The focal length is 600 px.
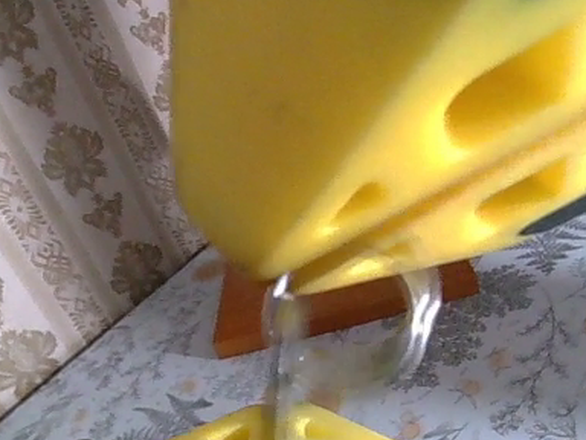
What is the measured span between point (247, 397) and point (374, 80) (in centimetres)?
42.4

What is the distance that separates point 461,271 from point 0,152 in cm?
40.0

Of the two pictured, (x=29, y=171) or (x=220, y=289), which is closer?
(x=29, y=171)

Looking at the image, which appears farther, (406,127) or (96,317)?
(96,317)

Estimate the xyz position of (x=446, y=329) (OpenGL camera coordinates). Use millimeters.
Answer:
(109, -78, -430)

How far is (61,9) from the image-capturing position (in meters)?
0.538

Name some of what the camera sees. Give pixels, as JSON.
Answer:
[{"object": "key", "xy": [281, 376]}, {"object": "clear ring", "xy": [426, 317]}]

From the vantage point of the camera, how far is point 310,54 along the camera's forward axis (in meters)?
0.042

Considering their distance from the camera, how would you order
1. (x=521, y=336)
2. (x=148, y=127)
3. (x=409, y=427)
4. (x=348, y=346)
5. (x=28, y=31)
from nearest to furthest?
(x=409, y=427)
(x=521, y=336)
(x=348, y=346)
(x=28, y=31)
(x=148, y=127)

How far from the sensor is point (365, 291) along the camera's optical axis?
47.3 cm

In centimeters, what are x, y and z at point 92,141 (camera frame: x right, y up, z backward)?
(-19.7, 7.7, -57.2)

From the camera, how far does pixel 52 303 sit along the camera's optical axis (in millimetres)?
553

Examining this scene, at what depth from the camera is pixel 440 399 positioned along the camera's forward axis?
14.89 inches

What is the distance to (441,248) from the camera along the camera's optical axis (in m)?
0.065

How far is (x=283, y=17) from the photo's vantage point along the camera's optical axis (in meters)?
0.043

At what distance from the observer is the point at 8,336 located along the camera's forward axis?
525 mm

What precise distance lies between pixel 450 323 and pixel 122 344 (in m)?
0.300

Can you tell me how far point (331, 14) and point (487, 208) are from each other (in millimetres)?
34
